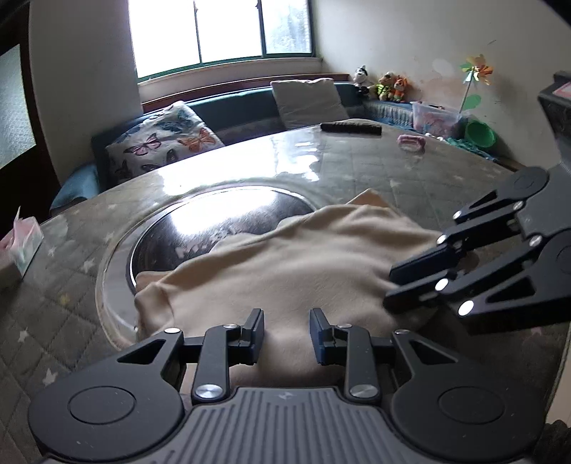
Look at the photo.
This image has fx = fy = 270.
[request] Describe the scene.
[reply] A crumpled cream or beige cloth lies on a dark patterned surface, with black gripper parts in the foreground and at the right. Behind it is a dark seat with cushions beneath a bright window. Small toys, a clear plastic container and a pinwheel are near the wall at the back right.
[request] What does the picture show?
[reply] A black gripper is close to a crumpled light-coloured cloth on a dark tabletop in a room with a cushioned seat and a window.
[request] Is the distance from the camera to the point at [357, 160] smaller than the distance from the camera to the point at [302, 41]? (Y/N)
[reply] Y
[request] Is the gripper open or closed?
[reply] The gripper looks open.
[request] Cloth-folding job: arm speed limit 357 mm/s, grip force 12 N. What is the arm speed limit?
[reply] 357 mm/s
